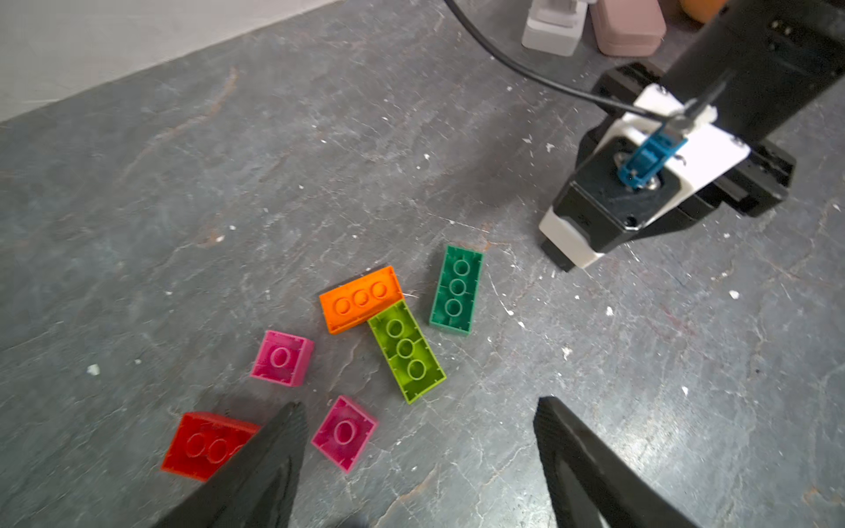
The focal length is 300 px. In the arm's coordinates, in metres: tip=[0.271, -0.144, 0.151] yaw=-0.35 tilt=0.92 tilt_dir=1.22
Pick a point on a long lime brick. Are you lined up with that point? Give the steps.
Long lime brick: pixel (418, 372)
Going straight down, the gripper lands at: (423, 412)
Error right in the image ≈ -0.004 m
Error up in the image ≈ 0.025 m
Image right, in the arm's axes = (cos(yaw), sin(yaw)) = (cos(-0.35), sin(-0.35)) = (0.939, -0.343)
Image up, in the arm's axes = (-sin(yaw), cos(yaw)) = (0.343, 0.939)
Move = error right * image right + error up * image up = -0.004 * (0.939, -0.343) + 0.025 * (0.343, 0.939) = (0.005, 0.025) m
Target = tip + move = (0.271, -0.144) + (0.005, 0.025) = (0.276, -0.119) m
Length of the move = sqrt(0.005^2 + 0.025^2) = 0.025 m
Lined up (within 0.02 m)? 0.025 >= 0.02, so no
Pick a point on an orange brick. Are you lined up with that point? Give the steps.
Orange brick: pixel (371, 294)
Going straight down, the gripper lands at: (423, 412)
Error right in the image ≈ -0.044 m
Error up in the image ≈ 0.084 m
Image right, in the arm's axes = (cos(yaw), sin(yaw)) = (cos(-0.35), sin(-0.35)) = (0.939, -0.343)
Image up, in the arm's axes = (-sin(yaw), cos(yaw)) = (0.343, 0.939)
Move = error right * image right + error up * image up = -0.044 * (0.939, -0.343) + 0.084 * (0.343, 0.939) = (-0.013, 0.094) m
Target = tip + move = (0.271, -0.144) + (-0.013, 0.094) = (0.258, -0.050) m
Length of the move = sqrt((-0.013)^2 + 0.094^2) = 0.095 m
Lined up (within 0.02 m)? 0.095 >= 0.02, so no
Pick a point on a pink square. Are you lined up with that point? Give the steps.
Pink square: pixel (286, 350)
Going straight down, the gripper lands at: (423, 412)
Error right in the image ≈ -0.101 m
Error up in the image ≈ 0.040 m
Image right, in the arm's axes = (cos(yaw), sin(yaw)) = (cos(-0.35), sin(-0.35)) = (0.939, -0.343)
Image up, in the arm's axes = (-sin(yaw), cos(yaw)) = (0.343, 0.939)
Move = error right * image right + error up * image up = -0.101 * (0.939, -0.343) + 0.040 * (0.343, 0.939) = (-0.081, 0.072) m
Target = tip + move = (0.271, -0.144) + (-0.081, 0.072) = (0.190, -0.072) m
Length of the move = sqrt((-0.081)^2 + 0.072^2) = 0.108 m
Lined up (within 0.02 m)? 0.108 >= 0.02, so no
